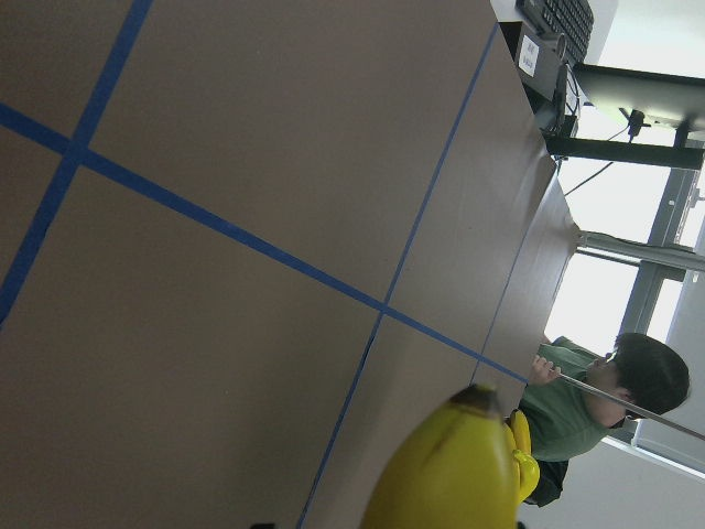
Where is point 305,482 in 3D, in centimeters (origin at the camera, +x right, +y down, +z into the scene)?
(-5.2, 24.0, 56.9)

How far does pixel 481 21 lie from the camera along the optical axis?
0.624 m

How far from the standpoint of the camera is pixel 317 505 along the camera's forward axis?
604 millimetres

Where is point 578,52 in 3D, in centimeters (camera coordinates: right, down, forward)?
(53.3, -50.5, 120.2)

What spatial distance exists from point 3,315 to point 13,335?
0.014 metres

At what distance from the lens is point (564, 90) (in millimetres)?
1094

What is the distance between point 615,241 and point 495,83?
0.713 m

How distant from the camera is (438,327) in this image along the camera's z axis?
29.70 inches

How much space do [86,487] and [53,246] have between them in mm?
173

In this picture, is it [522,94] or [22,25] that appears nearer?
[22,25]

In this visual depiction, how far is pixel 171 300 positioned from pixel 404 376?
0.413m

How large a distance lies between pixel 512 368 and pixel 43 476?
0.973 metres

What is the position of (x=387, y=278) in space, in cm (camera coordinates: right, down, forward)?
(4.1, 1.4, 60.0)

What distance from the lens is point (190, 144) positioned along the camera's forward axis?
0.347 m

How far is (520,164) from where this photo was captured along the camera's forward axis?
0.849m

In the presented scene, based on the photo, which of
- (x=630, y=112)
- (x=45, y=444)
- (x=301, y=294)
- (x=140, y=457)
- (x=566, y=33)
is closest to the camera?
(x=45, y=444)

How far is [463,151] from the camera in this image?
0.672 m

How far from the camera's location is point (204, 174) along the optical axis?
1.187ft

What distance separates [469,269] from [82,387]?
1.928 feet

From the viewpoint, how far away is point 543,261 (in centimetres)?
110.6

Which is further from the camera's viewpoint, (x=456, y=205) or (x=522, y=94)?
(x=522, y=94)

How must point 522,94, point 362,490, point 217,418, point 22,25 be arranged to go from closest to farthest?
point 22,25 → point 217,418 → point 362,490 → point 522,94

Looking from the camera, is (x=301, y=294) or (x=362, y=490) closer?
(x=301, y=294)
